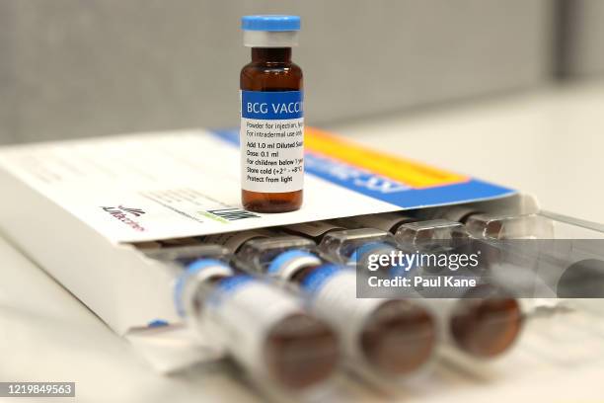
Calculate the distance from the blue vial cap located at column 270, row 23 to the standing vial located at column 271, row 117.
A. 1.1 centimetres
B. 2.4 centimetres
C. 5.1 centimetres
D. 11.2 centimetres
B

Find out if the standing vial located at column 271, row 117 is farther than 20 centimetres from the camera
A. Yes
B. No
A

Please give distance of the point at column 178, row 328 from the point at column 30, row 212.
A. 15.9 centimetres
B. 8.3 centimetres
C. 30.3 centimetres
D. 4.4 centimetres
B

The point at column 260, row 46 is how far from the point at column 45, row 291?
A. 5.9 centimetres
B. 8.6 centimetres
B

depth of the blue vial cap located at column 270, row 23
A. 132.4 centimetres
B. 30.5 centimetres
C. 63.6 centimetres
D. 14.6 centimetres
B

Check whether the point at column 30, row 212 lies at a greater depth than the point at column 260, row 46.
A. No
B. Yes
B

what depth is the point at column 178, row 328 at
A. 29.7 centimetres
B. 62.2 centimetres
A

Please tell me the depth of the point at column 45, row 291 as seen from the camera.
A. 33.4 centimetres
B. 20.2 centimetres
A

